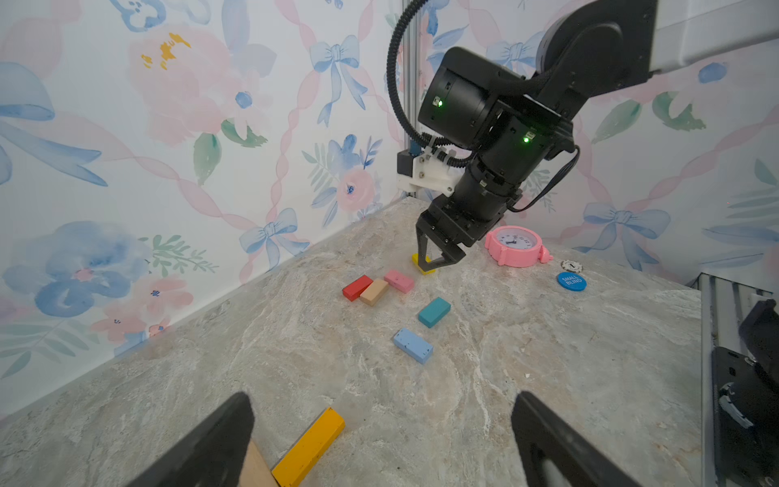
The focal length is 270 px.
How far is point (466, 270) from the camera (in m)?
0.596
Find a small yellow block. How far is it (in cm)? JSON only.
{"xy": [309, 449], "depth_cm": 32.6}
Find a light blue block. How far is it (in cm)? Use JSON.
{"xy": [407, 340], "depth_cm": 44.3}
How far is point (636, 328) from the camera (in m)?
0.450
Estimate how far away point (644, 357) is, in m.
0.408
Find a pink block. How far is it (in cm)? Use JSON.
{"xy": [399, 281], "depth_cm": 55.8}
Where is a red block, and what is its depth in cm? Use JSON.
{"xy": [358, 286], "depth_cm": 55.3}
